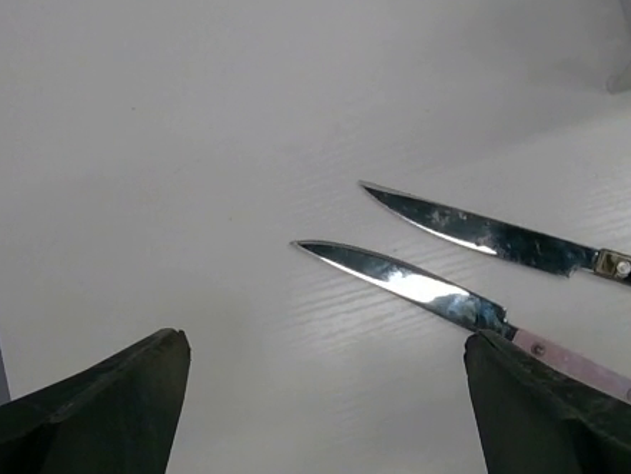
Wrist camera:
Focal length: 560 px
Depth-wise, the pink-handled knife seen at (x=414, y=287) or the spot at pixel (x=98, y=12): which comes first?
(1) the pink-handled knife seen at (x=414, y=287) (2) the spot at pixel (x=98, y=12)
(1) the pink-handled knife seen at (x=414, y=287)
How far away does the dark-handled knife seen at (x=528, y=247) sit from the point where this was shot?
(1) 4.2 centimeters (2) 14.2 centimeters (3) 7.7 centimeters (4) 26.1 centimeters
(4) 26.1 centimeters
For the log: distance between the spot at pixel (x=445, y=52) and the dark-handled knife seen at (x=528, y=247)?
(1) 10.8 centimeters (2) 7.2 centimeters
(1) 10.8 centimeters
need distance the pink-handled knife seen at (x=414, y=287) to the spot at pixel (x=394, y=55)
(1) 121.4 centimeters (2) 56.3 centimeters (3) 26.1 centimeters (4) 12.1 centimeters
(4) 12.1 centimeters
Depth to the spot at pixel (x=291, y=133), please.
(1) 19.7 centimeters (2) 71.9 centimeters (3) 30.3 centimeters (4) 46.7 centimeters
(3) 30.3 centimeters
